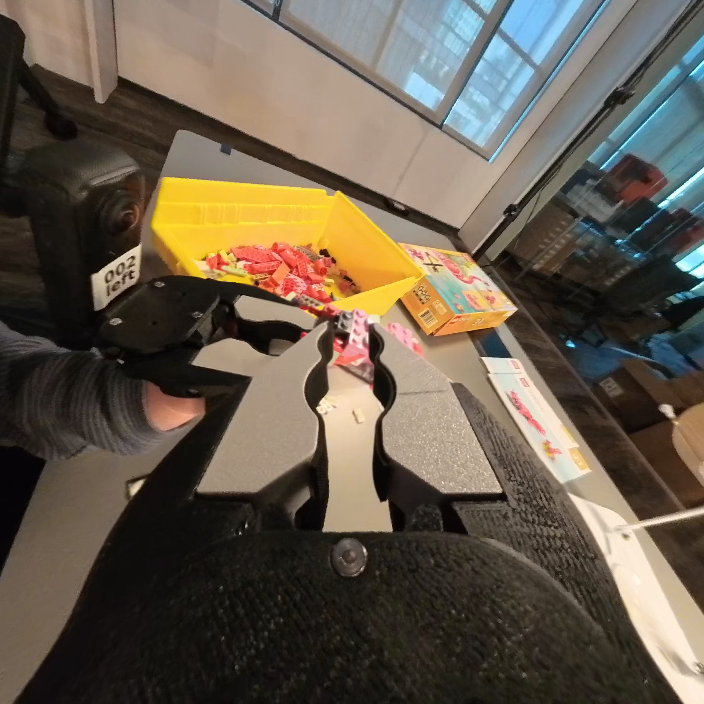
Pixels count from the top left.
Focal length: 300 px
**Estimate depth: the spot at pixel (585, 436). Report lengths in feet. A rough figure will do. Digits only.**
7

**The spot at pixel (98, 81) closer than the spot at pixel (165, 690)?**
No

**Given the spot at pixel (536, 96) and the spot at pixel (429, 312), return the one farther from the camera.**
spot at pixel (536, 96)

